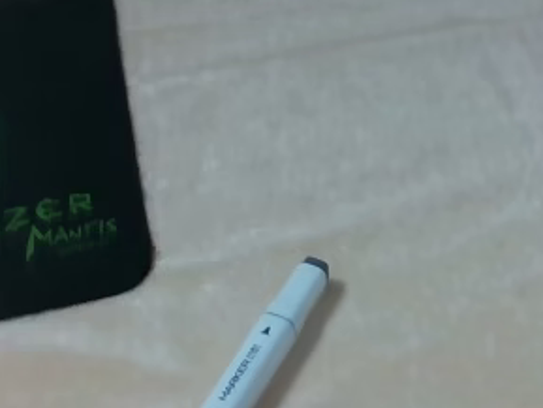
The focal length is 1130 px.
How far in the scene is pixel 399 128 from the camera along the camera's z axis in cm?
54.8

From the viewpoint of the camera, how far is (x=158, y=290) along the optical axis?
0.493 metres

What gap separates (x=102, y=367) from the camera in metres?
0.466

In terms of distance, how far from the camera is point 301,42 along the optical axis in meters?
0.604

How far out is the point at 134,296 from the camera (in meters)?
0.492

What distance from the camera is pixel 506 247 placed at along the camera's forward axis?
0.485m

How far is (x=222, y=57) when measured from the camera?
1.974 ft

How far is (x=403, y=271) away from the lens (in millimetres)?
482

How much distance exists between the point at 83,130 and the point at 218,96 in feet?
0.226

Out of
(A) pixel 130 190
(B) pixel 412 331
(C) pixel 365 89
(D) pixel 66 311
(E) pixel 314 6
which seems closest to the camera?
(B) pixel 412 331

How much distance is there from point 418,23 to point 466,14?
2.7cm

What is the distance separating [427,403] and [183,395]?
3.82 inches

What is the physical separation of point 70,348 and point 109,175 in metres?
0.096

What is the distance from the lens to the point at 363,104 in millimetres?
564

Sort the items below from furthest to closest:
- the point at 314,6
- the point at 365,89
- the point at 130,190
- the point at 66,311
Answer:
the point at 314,6
the point at 365,89
the point at 130,190
the point at 66,311

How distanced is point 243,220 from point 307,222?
2.9cm

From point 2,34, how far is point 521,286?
0.311 meters

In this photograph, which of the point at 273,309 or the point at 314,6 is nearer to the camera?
the point at 273,309

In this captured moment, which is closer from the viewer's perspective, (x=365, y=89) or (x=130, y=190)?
(x=130, y=190)

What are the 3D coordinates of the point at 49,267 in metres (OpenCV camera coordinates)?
(-0.096, 0.028, 0.503)

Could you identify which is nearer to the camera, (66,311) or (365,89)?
(66,311)

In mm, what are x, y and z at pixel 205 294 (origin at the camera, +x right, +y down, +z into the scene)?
(-28, 39, 488)

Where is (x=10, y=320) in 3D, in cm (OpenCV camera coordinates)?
(-11.0, 5.0, 49.0)
